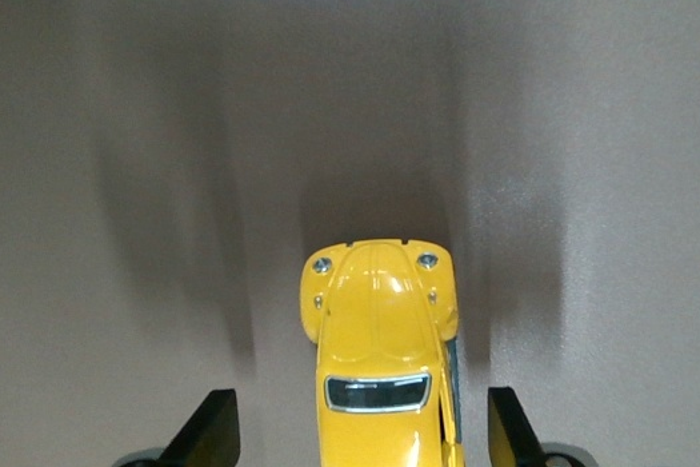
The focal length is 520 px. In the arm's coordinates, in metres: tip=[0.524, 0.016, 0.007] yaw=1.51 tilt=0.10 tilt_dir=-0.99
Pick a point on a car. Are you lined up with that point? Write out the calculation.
Car: at (383, 387)
Spot straight below the gripper: (364, 402)
Offset right in the picture ≈ 0.011 m
Offset up in the picture ≈ 0.024 m
Picture right, in the arm's axes = (cos(yaw), sin(yaw)) = (cos(1.51), sin(1.51)) = (0.061, 0.998)
Picture up, in the arm's axes = (-sin(yaw), cos(yaw)) = (-0.998, 0.061)
Move = offset right × picture right + offset up × picture up = 0.011 × (0.061, 0.998) + 0.024 × (-0.998, 0.061) = (-0.023, 0.012) m
Goal = tip + move = (0.524, 0.016) + (-0.023, 0.012) = (0.501, 0.028) m
Distance to move = √((-0.023)² + 0.012²) = 0.026 m
Lined up (within 0.02 m)? 0.026 ≥ 0.02, so no
